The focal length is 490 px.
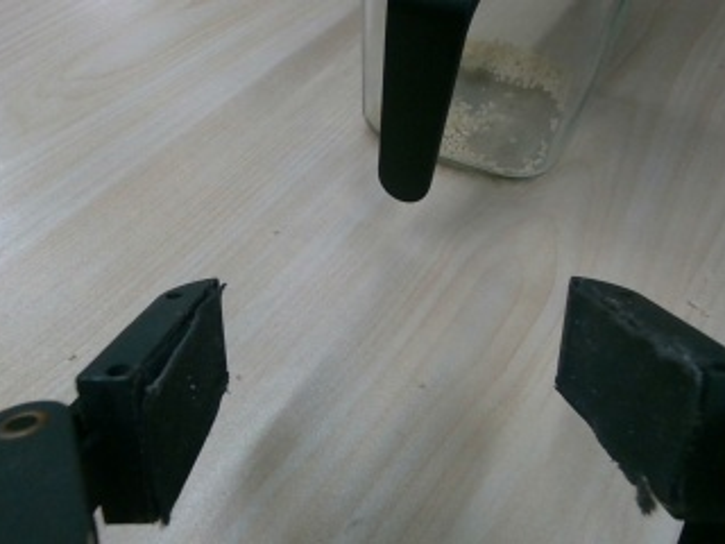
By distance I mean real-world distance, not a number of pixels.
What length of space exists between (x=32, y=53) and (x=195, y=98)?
0.088m

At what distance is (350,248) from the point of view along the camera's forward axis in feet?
0.511

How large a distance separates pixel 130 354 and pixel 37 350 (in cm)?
9.0

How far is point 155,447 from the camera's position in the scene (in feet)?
0.217

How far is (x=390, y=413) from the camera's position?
126 millimetres

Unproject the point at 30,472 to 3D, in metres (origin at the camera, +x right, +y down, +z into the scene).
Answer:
(-0.037, 0.022, 0.053)

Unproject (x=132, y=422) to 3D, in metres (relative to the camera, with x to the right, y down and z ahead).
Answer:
(-0.030, 0.020, 0.064)

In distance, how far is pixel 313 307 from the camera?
0.472 feet

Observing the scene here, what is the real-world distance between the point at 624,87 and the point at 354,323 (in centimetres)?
15.3

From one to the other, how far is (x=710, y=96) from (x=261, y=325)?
0.196 meters

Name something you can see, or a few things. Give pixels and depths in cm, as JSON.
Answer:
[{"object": "container", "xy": [510, 112], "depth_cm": 14.9}, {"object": "black clasp", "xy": [418, 103], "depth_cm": 11.8}]

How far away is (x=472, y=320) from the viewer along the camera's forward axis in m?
0.141

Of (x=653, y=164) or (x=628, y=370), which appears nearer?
(x=628, y=370)

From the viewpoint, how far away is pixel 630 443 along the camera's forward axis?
0.076 m

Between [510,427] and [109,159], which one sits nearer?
[510,427]

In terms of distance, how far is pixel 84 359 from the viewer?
0.135m

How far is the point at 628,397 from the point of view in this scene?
76 millimetres
